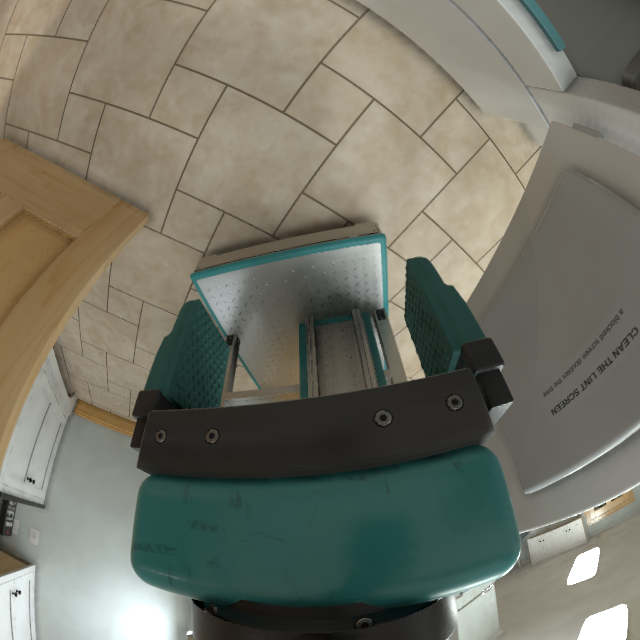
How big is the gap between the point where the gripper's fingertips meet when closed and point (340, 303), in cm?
70.4

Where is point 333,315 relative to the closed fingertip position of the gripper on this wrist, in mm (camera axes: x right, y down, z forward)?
(48, -9, 732)

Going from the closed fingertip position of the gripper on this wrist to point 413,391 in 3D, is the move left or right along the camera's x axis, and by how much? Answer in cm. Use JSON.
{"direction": "right", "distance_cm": 2.9}

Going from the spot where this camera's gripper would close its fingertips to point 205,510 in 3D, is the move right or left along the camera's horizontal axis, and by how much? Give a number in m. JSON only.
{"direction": "left", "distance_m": 0.020}

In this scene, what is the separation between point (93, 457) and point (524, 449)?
92.12 inches

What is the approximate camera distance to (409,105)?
0.543 m

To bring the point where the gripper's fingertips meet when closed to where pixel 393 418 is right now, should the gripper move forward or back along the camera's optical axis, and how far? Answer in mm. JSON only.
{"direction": "back", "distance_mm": 72}

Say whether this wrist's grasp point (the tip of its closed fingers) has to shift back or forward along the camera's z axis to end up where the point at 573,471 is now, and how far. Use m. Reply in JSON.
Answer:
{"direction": "forward", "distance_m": 0.091}

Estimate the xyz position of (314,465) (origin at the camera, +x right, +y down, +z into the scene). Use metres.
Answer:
(-0.001, 0.032, 0.055)

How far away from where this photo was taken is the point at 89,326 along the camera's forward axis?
1.006m

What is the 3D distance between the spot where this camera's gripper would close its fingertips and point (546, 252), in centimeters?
40.7

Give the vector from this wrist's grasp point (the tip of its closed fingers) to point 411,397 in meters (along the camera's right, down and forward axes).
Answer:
(0.028, 0.024, -0.069)

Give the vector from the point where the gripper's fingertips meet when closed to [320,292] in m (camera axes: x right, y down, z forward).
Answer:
(0.008, -0.074, 0.665)

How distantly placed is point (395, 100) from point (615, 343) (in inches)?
27.52

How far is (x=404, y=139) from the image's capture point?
61.3 cm

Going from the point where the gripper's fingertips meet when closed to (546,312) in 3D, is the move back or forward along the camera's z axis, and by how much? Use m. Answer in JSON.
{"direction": "forward", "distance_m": 0.185}

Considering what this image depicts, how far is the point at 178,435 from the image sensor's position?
0.213 ft

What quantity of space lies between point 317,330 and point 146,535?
791mm

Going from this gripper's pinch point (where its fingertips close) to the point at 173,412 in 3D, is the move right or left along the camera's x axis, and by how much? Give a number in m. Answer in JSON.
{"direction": "left", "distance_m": 0.037}

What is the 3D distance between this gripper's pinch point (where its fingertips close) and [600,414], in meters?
0.378
